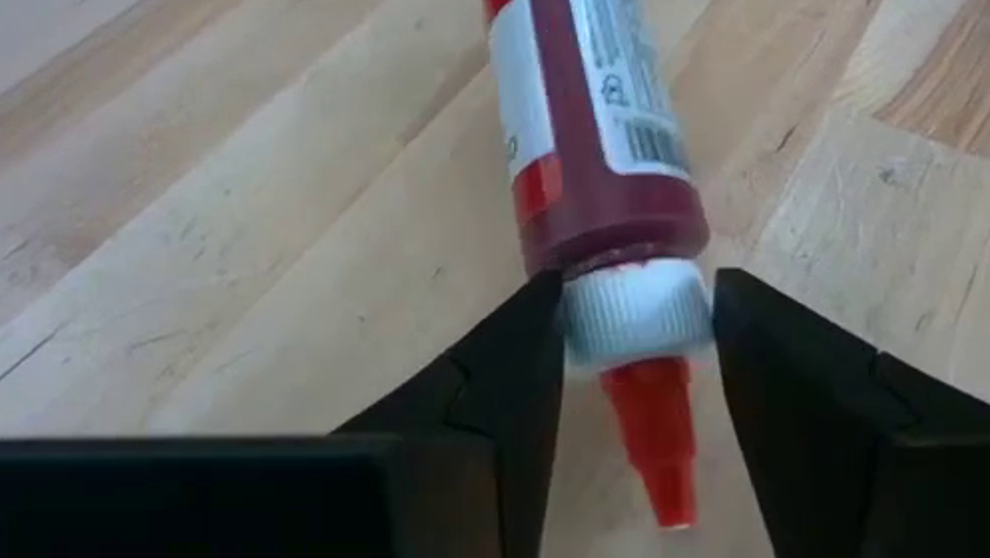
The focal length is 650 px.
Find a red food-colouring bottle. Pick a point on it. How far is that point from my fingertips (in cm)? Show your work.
Where the fingertips would meet: pixel (656, 312), depth: about 10.9 cm
Red food-colouring bottle: pixel (574, 100), depth: about 10.9 cm
Forward = object depth - fingertip depth = 10.9 - 10.9 = 0.0 cm
Right of the fingertips: about -1.4 cm
Down from the fingertips: about -3.5 cm
Distance = sqrt(forward^2 + right^2 + down^2) = sqrt(0.0^2 + (-1.4)^2 + (-3.5)^2) = 3.8 cm
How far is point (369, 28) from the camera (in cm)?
19.4
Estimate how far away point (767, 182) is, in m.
0.151
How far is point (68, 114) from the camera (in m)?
0.181
